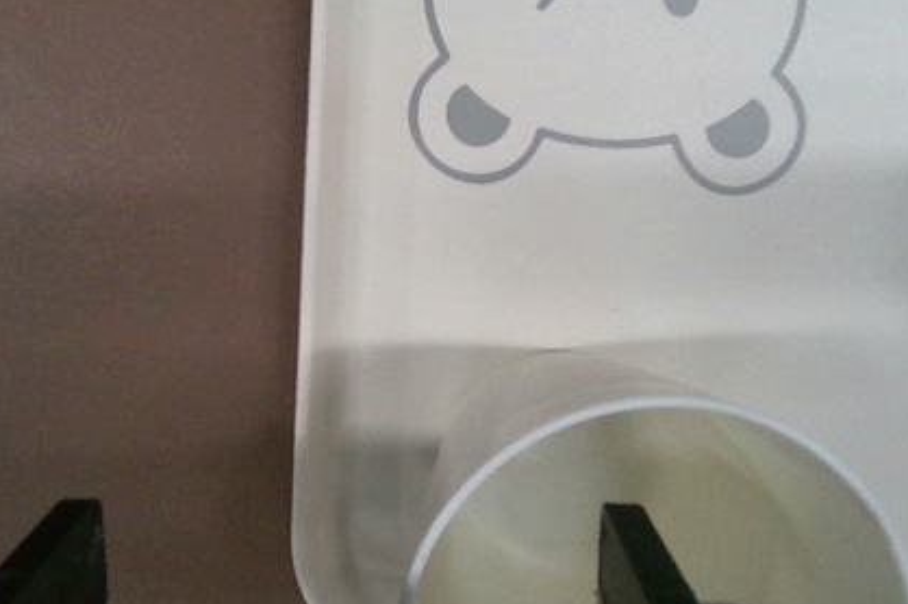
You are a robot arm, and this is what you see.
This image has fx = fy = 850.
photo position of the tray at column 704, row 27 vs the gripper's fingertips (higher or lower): Higher
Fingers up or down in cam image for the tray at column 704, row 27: Up
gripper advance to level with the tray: 4 cm
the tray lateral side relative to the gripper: Right
